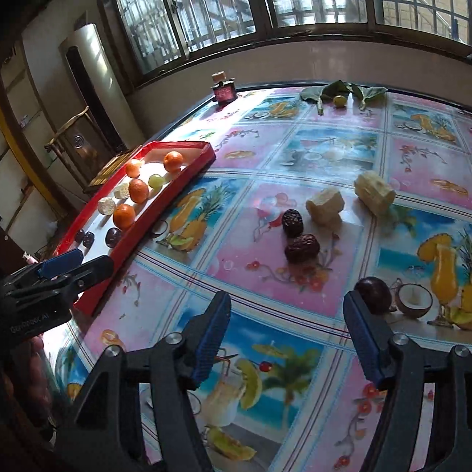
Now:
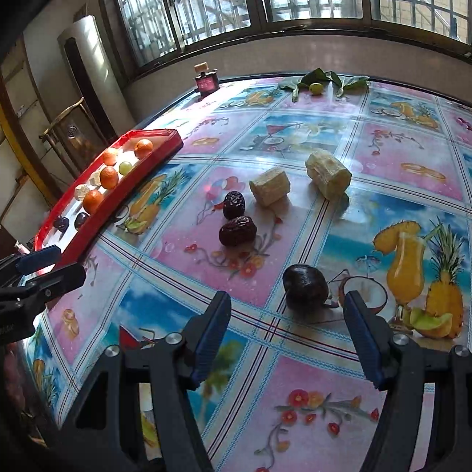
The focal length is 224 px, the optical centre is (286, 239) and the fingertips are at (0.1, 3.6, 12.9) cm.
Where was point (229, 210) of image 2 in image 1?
[291, 228]
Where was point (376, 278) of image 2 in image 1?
[423, 284]
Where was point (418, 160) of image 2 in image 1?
[444, 175]
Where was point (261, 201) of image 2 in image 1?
[318, 219]
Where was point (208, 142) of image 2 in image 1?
[243, 156]
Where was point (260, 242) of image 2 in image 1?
[322, 257]
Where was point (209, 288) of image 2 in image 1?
[282, 304]
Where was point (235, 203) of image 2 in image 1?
[296, 221]
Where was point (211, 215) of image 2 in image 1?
[268, 232]
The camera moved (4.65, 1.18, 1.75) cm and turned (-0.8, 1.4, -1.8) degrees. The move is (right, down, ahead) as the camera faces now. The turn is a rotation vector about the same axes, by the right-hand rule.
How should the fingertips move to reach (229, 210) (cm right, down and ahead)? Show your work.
In image 1: (291, 228)
Lens distortion: small
Corrected for the turn = (291, 228) rotated by (0.8, -1.4, 1.8) degrees = (286, 225)
Parallax in x = 286 − 229 = 57 px
Pixels from centre = 286 − 286 = 0 px
Depth = (focal length × move right − pixels from centre × move ahead) / parallax = (224 × 4.65 − 0 × 1.75) / 57 = (1041.6 − 0) / 57 = 1041.6 / 57 = 18.3 cm
Right of the camera = (x − centre x) × depth / focal length = (229 − 286) × 18.3 / 224 = -4.7 cm
Down from the camera = (y − centre y) × depth / focal length = (210 − 239) × 18.3 / 224 = -2.4 cm
From the fingertips = (right, down, depth) − fingertips = (-4.7, -2.4, 18.3) − (0.1, 3.6, 12.9) = (-4.8, -6.0, 5.4) cm
Between the fingers? no
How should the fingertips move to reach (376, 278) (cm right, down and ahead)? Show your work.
In image 1: (423, 284)
Lens distortion: too large to triangulate
Depth by eye ≈ 14.5 cm
Right of the camera ≈ 6.3 cm
Down from the camera ≈ 2.7 cm
From the fingertips = (right, down, depth) − fingertips = (6.3, 2.7, 14.5) − (0.1, 3.6, 12.9) = (6.2, -0.9, 1.6) cm
Between the fingers? no
